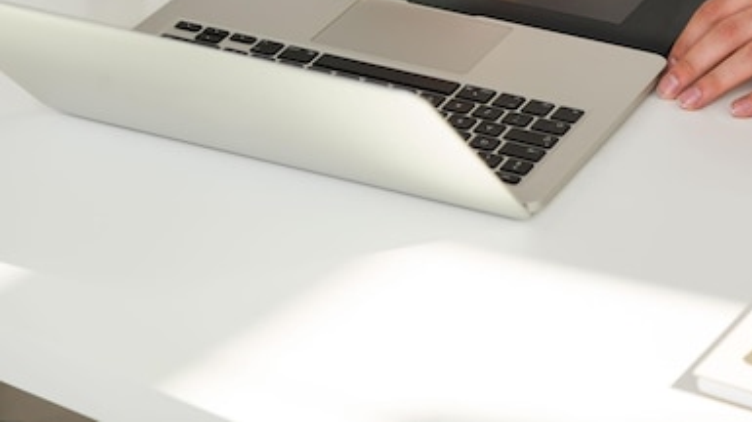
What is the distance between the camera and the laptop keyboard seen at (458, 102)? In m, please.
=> 1.782m
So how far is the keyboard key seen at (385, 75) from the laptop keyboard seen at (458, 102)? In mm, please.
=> 59mm
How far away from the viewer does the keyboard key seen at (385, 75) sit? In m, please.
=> 1.814m
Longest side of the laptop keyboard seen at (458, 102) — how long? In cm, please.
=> 24.3cm
